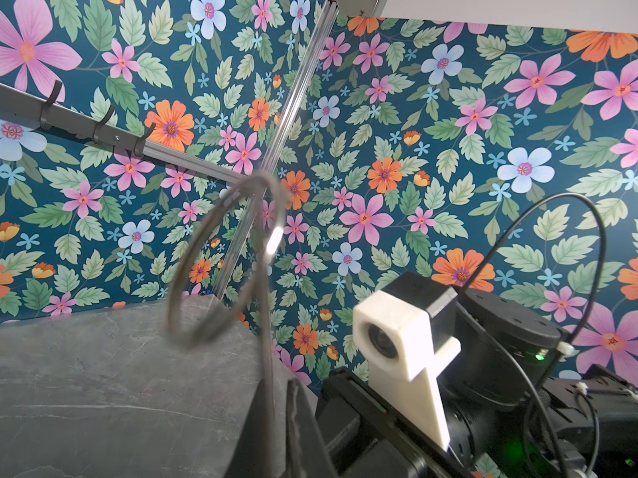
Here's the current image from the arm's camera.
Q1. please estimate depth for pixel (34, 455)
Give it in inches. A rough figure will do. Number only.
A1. 12

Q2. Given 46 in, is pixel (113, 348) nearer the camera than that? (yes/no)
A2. yes

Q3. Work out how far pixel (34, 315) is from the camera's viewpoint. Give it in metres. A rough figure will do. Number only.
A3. 0.49

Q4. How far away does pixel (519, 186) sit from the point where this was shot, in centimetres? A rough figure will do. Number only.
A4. 62

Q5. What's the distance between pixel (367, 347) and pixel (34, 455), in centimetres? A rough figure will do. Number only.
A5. 50

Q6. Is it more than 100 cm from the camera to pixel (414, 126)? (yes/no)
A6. no

